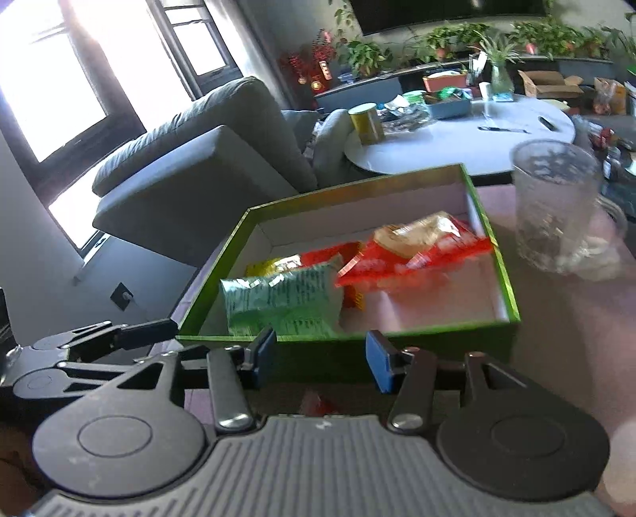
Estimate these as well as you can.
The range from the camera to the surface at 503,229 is 27.6 cm.
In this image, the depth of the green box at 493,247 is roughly 18.2 cm.
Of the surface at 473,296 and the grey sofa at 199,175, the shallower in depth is the surface at 473,296.
